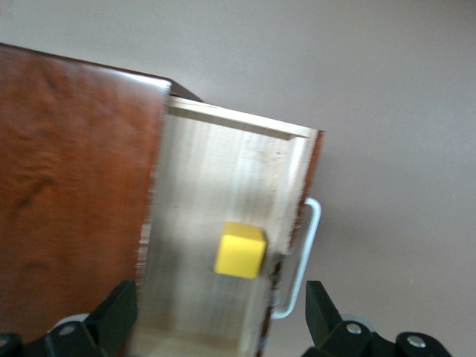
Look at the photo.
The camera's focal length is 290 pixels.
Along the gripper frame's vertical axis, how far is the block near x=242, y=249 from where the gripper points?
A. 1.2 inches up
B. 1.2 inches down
B
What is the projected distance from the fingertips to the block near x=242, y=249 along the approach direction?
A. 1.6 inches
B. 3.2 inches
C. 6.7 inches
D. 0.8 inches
C
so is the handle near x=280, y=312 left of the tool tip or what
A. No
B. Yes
A
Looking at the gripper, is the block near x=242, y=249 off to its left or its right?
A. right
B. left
A
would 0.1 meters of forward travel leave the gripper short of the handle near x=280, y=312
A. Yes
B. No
A
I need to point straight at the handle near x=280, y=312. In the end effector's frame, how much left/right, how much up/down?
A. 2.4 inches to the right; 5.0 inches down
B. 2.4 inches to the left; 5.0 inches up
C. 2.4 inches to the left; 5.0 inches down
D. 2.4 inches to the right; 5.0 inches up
A
